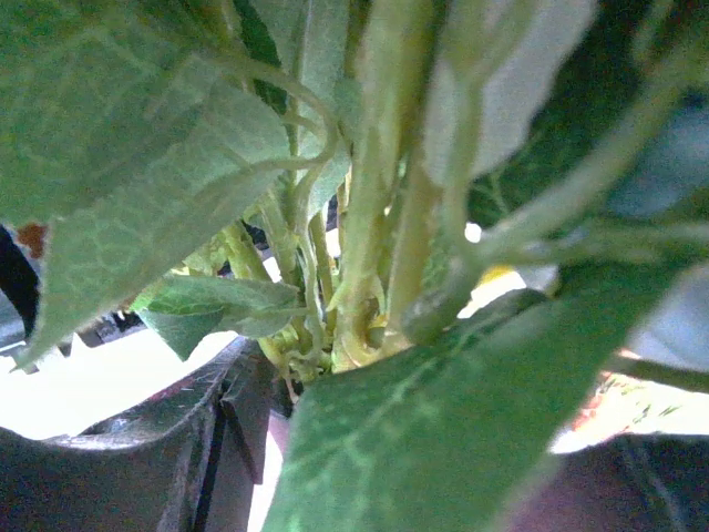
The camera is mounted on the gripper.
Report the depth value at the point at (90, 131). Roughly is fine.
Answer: 7cm
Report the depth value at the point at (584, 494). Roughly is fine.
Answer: 4cm
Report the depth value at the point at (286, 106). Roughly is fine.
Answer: 9cm
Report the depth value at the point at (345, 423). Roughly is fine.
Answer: 6cm
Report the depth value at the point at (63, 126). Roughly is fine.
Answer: 6cm
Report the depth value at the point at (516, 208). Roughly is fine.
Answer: 7cm
